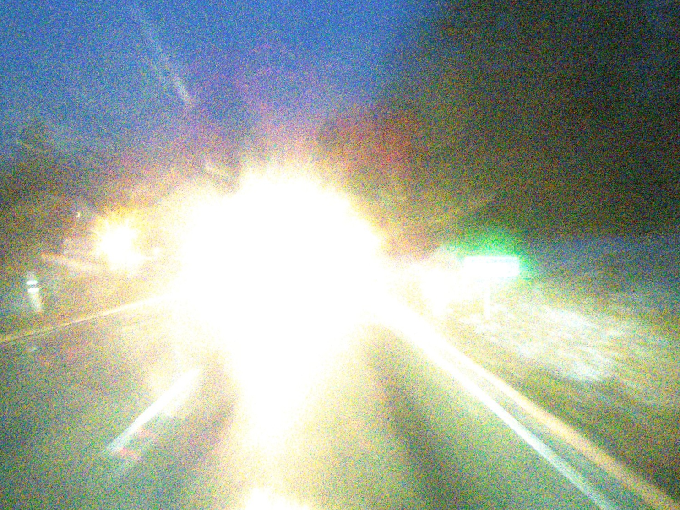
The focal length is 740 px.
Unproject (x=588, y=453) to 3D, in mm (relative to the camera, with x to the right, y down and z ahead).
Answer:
(1934, 1477, 5753)

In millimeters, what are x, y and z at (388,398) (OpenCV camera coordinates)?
(515, 1446, 7799)

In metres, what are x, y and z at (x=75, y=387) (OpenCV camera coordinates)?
(-3.00, 1.42, 8.37)

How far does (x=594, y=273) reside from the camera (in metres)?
12.7

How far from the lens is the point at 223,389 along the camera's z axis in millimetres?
8350

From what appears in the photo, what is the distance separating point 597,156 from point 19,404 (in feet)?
49.0

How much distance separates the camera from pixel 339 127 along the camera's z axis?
6566cm

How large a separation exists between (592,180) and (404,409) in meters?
12.8

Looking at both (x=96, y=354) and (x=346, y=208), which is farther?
(x=346, y=208)

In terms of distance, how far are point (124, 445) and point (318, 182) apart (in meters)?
60.8

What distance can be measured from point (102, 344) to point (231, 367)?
3.59 metres

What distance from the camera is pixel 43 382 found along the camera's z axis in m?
8.74

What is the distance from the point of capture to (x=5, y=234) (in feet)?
236

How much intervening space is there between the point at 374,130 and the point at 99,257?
27736mm

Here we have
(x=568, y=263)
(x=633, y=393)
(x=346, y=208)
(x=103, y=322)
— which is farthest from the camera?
(x=346, y=208)

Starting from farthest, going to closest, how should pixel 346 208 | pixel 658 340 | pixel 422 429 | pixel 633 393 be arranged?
pixel 346 208, pixel 658 340, pixel 633 393, pixel 422 429

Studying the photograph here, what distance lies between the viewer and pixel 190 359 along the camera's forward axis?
1052 cm

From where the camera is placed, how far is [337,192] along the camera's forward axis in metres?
66.3

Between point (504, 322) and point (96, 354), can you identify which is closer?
point (96, 354)

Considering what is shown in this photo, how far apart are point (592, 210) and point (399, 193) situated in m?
48.4

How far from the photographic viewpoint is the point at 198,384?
340 inches

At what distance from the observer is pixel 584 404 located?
7.31 meters

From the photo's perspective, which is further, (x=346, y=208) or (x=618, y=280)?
(x=346, y=208)
